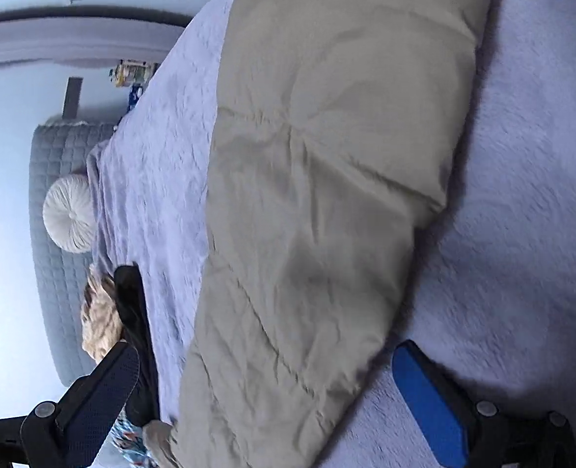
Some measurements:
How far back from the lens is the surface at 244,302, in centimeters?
17.3
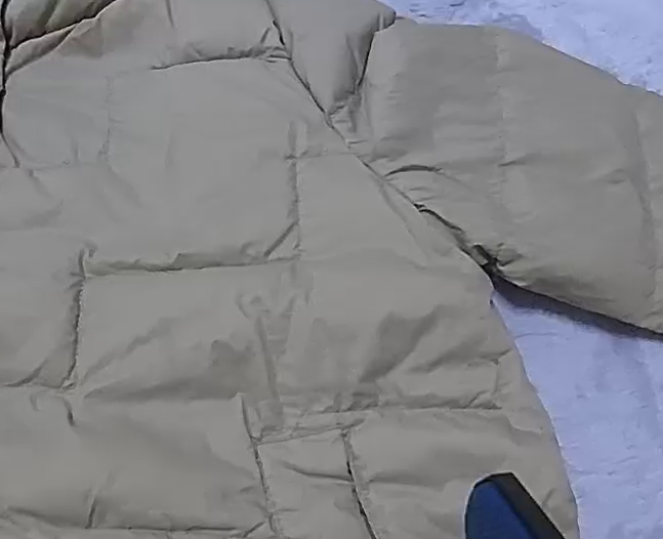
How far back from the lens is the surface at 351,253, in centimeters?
28.5
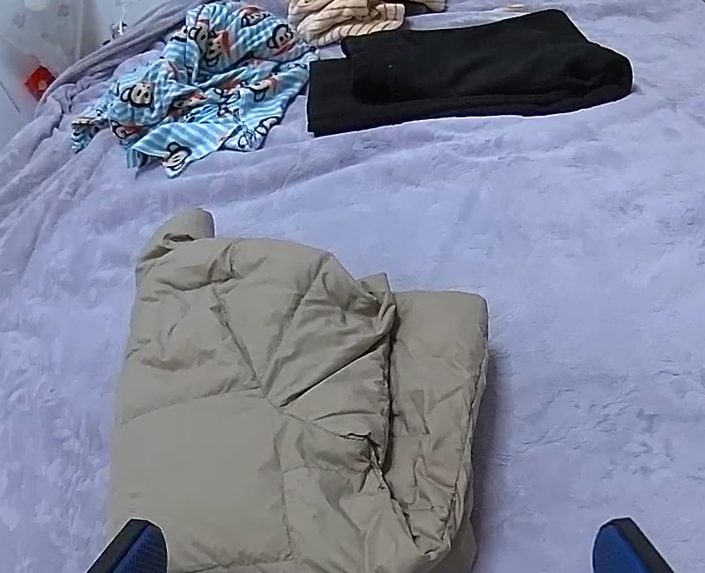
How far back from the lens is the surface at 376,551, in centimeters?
24.2
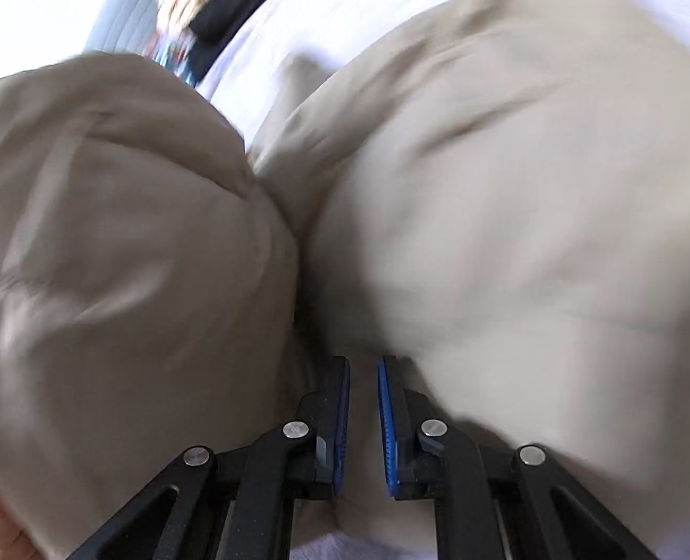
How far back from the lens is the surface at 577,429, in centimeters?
6.9
